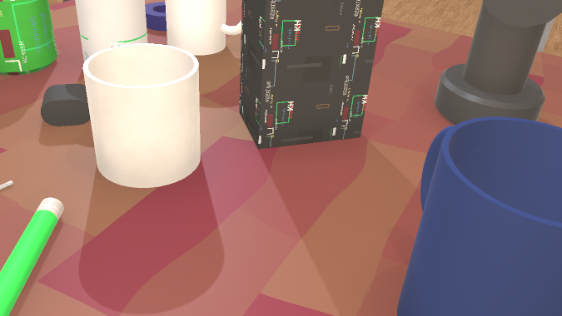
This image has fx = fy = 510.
(1) I want to know how far the box at (x=309, y=34) is from the jar at (x=7, y=17). (in cm) Tell me briefly.
Solution: About 29.1 cm, straight-line.
(2) what is distance between pixel (x=558, y=105) and the mug at (x=512, y=255)
(in cm) Tell me briefly.
Solution: About 40.2 cm apart.
(3) please estimate depth for the charger at (x=65, y=105)
(in cm) Tell me briefly.
Solution: Close to 42.7 cm.
